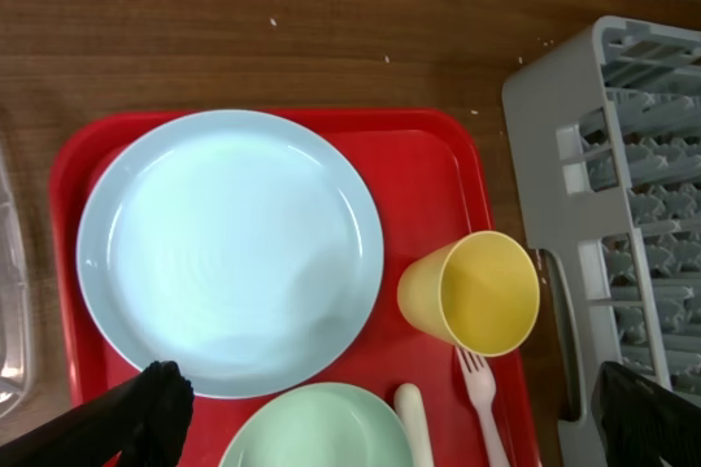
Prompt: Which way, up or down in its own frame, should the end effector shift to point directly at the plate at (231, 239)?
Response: down

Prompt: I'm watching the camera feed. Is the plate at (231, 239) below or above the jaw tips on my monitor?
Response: above

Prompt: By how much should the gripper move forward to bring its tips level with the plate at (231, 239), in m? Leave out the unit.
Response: 0.182

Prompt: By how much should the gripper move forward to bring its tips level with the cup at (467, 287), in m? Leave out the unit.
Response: 0.196

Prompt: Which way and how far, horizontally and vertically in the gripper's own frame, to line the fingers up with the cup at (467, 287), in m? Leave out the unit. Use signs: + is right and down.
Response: [0.057, 0.102]

